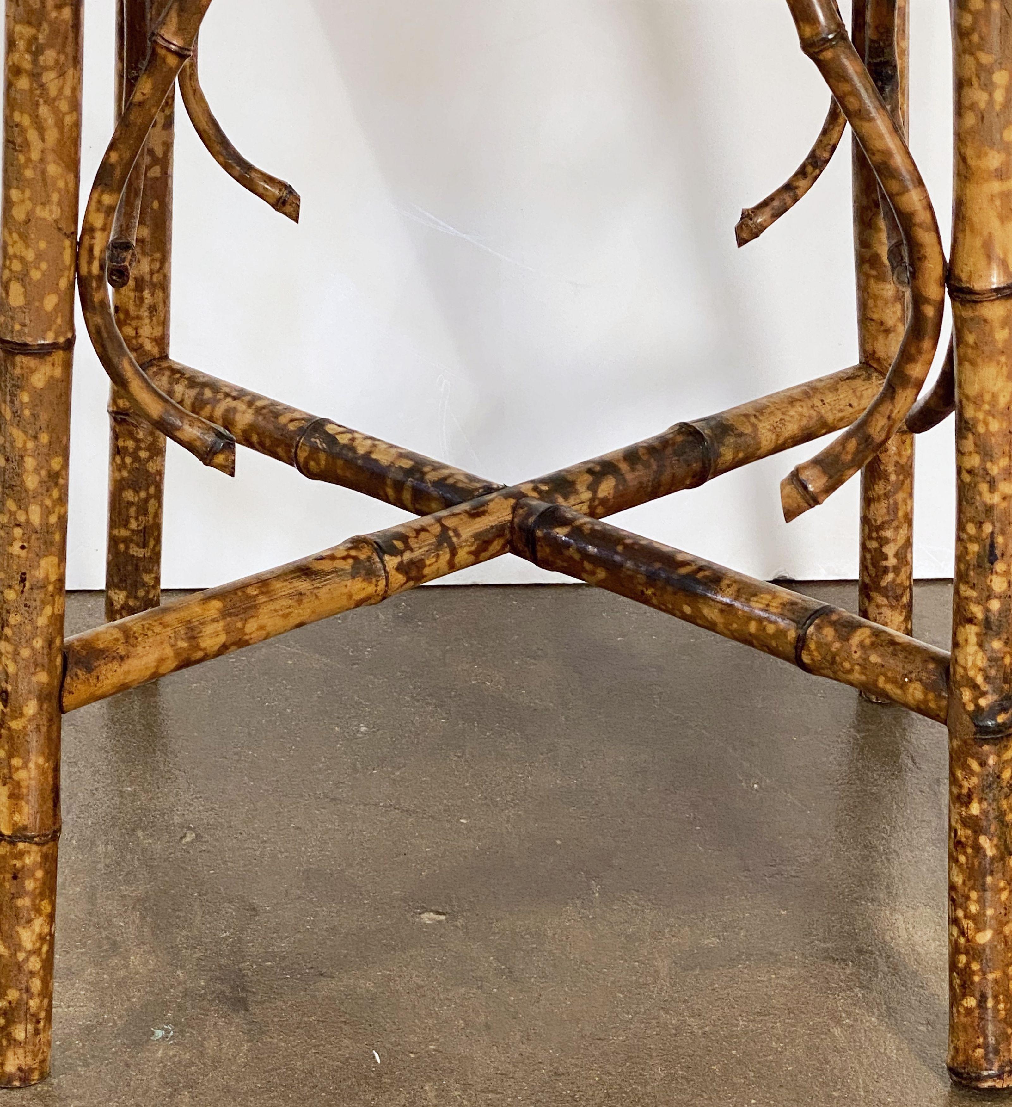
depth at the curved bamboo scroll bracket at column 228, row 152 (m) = 1.48
